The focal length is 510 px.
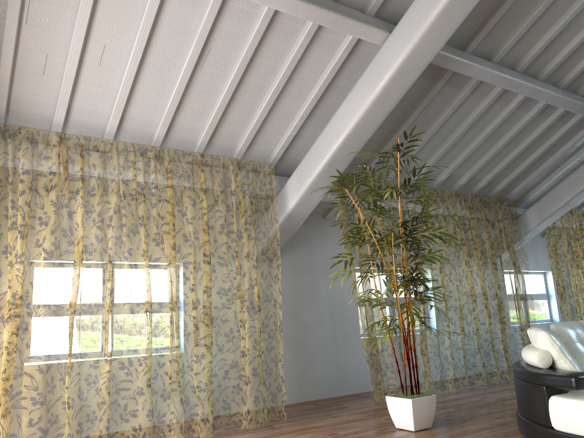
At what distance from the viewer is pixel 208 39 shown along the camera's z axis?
13.4ft

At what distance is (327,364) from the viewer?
626cm

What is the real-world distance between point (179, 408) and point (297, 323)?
16.3 feet

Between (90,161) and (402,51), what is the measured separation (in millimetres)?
9004

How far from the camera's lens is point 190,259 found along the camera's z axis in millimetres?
10788

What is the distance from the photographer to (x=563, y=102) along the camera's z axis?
19.0ft

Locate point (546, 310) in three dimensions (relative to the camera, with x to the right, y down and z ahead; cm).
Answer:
(472, 170, 937)

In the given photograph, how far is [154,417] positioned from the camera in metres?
9.78

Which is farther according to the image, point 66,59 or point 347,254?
point 347,254

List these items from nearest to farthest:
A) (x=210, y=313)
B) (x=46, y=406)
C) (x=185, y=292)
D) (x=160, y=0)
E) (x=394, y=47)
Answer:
(x=160, y=0) < (x=394, y=47) < (x=46, y=406) < (x=185, y=292) < (x=210, y=313)

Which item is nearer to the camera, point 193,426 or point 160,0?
point 160,0

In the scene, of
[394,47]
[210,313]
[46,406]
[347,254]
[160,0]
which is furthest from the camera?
[210,313]

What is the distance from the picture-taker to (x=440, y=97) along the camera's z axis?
5481 mm

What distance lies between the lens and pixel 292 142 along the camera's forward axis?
5.36 m

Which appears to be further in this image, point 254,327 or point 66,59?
point 254,327

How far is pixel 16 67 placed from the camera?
3775mm

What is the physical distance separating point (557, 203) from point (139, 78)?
612 centimetres

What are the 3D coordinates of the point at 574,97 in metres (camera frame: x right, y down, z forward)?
(3.31, -1.43, 5.93)

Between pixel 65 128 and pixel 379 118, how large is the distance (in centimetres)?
275

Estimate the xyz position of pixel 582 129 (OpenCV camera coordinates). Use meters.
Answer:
(3.95, -1.22, 6.89)

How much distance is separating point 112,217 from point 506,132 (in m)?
8.30

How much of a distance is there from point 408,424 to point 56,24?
407cm

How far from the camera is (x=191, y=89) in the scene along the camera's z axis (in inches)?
174
